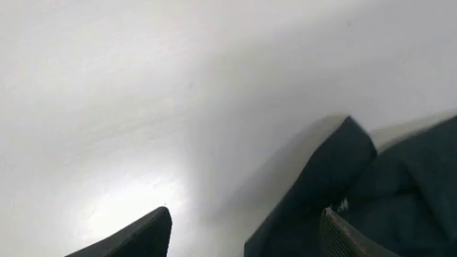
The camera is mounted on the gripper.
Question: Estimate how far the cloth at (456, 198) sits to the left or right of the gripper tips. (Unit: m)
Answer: Right: 0.153 m.

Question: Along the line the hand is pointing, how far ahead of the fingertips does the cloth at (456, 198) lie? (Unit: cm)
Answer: 7.3 cm.

